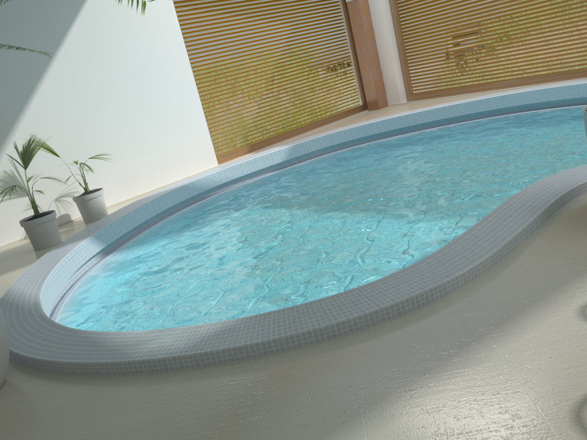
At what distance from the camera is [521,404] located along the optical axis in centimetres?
215

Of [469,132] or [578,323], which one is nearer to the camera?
[578,323]

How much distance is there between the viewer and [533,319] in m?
2.70

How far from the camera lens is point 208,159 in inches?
373

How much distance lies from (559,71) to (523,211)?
7110mm

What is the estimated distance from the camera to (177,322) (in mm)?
4350

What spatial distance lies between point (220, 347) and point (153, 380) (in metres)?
0.39

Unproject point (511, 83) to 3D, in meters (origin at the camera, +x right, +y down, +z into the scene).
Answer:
(3.87, -2.43, 10.28)

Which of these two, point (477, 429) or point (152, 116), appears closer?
point (477, 429)

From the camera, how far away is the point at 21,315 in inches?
170

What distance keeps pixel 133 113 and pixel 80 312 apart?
4224 millimetres

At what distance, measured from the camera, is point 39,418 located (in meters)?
2.92

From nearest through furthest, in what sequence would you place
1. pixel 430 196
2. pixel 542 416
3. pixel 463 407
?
pixel 542 416 → pixel 463 407 → pixel 430 196

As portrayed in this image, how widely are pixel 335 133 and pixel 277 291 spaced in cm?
566

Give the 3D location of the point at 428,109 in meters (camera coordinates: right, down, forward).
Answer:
(2.26, -1.86, 9.68)

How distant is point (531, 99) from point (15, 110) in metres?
7.47

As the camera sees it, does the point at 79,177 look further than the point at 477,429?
Yes

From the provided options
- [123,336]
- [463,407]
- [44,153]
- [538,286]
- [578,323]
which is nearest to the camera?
[463,407]

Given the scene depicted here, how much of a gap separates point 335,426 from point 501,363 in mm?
752

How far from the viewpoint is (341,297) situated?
326 cm

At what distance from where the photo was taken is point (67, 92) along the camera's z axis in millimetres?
7881

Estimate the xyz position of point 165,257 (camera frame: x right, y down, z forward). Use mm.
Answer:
(-1361, 397, 6123)

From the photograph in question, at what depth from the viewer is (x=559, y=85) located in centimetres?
873
